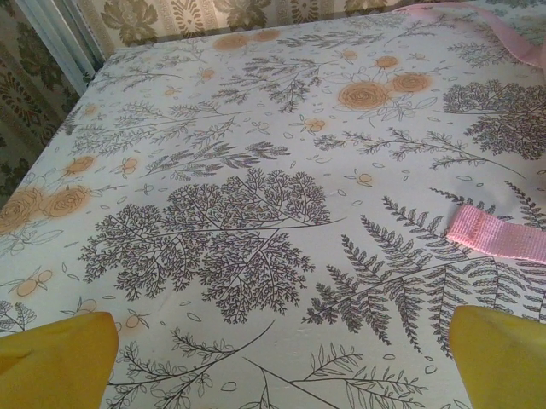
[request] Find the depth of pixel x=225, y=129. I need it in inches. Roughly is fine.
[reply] Approximately 11 in.
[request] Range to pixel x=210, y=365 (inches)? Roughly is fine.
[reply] Approximately 6 in.
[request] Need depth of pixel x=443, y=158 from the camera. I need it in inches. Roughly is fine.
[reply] Approximately 8 in.
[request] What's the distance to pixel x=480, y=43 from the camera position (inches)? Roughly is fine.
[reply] Approximately 12 in.
